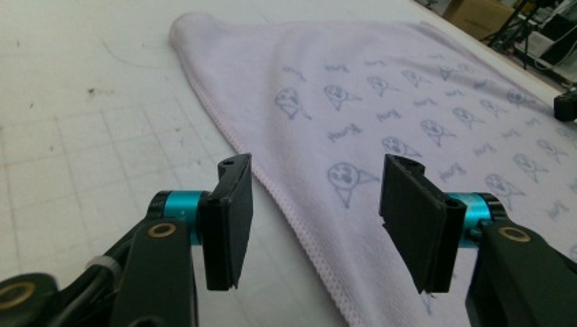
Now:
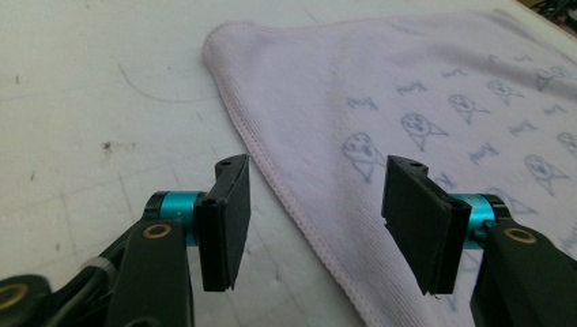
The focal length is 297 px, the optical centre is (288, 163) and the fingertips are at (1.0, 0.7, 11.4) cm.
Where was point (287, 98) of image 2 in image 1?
[237, 70]
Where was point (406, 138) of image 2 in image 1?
[326, 100]
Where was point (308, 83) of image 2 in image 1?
[254, 60]
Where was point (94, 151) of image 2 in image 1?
[81, 94]
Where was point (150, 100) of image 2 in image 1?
[126, 64]
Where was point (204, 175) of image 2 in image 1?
[169, 114]
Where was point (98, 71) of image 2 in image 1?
[85, 43]
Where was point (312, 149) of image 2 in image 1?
[252, 101]
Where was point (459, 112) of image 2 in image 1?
[374, 88]
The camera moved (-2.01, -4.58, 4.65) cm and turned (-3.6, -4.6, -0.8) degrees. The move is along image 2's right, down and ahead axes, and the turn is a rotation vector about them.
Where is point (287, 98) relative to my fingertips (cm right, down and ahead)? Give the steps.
Match in image 1: (237, 70)
Lens distortion: small
Without the rotation = (237, 70) rotated by (3.6, 4.6, 0.8) degrees = (262, 50)
Shift in y = 50 - 98 = -48 px
Pixels from centre = 50 - 163 = -113 px
Depth = (focal length · move down - pixels from centre · move ahead) / shift = (297 · (-4.58) - (-113) · 4.65) / (-48) = (-1360.26 - (-525.45)) / (-48) = -834.81 / (-48) = 17.4 cm
Right of the camera = (x - centre x) · depth / focal length = (287 - 288) · 17.4 / 297 = -0.1 cm
Down from the camera = (y - centre y) · depth / focal length = (98 - 163) · 17.4 / 297 = -3.8 cm
Offset = (right, down, depth) - fingertips = (-0.1, -3.8, 17.4) - (1.0, 0.7, 11.4) = (-1.1, -4.5, 6.0) cm
Would closing now pinch that exact spot? no
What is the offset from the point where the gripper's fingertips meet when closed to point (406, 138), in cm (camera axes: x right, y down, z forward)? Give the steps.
Match in image 1: (326, 100)
Lens distortion: small
Without the rotation = (326, 100) rotated by (3.6, 4.6, 0.8) degrees = (352, 80)
Shift in y = 80 - 138 = -58 px
Pixels from centre = 80 - 163 = -83 px
Depth = (focal length · move down - pixels from centre · move ahead) / shift = (297 · (-4.58) - (-83) · 4.65) / (-58) = (-1360.26 - (-385.95)) / (-58) = -974.31 / (-58) = 16.8 cm
Right of the camera = (x - centre x) · depth / focal length = (406 - 288) · 16.8 / 297 = 6.7 cm
Down from the camera = (y - centre y) · depth / focal length = (138 - 163) · 16.8 / 297 = -1.4 cm
Offset = (right, down, depth) - fingertips = (6.7, -1.4, 16.8) - (1.0, 0.7, 11.4) = (5.7, -2.1, 5.4) cm
Would closing now pinch that exact spot? no
